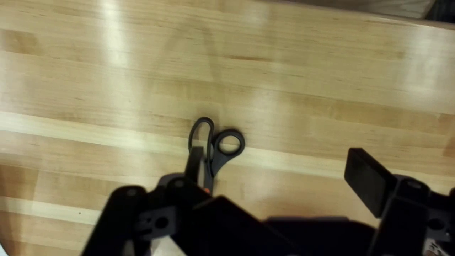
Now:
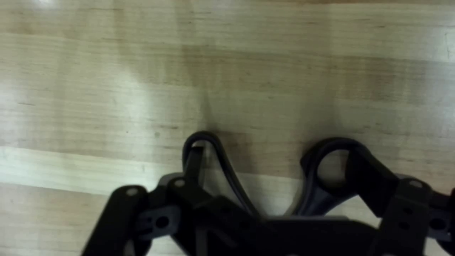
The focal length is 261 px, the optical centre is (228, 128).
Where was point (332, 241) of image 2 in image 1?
on the gripper
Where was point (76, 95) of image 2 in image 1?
[107, 96]
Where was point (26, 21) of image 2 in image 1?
[76, 54]
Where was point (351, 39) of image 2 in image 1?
[252, 78]
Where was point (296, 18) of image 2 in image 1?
[225, 65]
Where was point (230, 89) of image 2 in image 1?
[191, 99]
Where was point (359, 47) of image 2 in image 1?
[256, 82]
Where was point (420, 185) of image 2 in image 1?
on the gripper
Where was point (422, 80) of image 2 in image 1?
[284, 101]
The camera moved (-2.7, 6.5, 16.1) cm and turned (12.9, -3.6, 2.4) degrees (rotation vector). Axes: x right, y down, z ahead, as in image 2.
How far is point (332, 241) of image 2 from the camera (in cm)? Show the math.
Same point in image 1: it moves with the camera, so can't triangulate
Estimated depth ≈ 8.4 cm
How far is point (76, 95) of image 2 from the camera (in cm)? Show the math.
Same point in image 1: (107, 96)
Lens distortion: small
Without the rotation = (107, 96) rotated by (-12.9, 3.6, -2.4) degrees = (126, 160)
Shift in y = 160 - 95 = 65 px
Pixels from centre = 160 - 128 = 32 px
Depth = (focal length · move down - pixels from centre · move ahead) / shift = (261 · 6.5 - 32 · 16.1) / 65 = (1696.5 - 515.2) / 65 = 1181.3 / 65 = 18.2 cm
